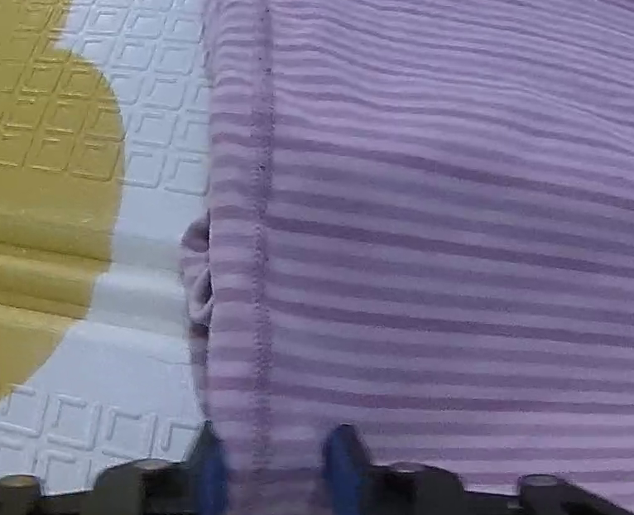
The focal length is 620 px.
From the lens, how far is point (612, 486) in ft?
0.518

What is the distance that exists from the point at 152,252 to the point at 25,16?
13.3cm

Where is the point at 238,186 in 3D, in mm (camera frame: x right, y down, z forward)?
(-20, -19, 161)

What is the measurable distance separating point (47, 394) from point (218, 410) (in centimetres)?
6.7

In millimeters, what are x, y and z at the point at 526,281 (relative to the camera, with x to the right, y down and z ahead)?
(61, 7, 172)

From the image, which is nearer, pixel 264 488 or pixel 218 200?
pixel 264 488

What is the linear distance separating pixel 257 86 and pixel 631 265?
0.417ft

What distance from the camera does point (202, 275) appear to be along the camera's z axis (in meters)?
0.170

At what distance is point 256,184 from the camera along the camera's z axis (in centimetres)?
16.2

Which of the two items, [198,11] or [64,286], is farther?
[198,11]

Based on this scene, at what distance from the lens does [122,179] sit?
0.204 meters

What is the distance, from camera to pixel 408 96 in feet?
0.610

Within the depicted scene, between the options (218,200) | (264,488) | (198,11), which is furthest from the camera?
(198,11)

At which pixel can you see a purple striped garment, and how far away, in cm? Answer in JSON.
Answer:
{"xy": [568, 200], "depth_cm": 17.7}

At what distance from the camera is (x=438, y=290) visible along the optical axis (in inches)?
6.57

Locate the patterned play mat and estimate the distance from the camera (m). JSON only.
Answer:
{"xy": [14, 35], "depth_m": 0.229}

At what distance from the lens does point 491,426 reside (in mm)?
163

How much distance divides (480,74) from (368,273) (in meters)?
0.087

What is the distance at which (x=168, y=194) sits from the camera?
0.204m
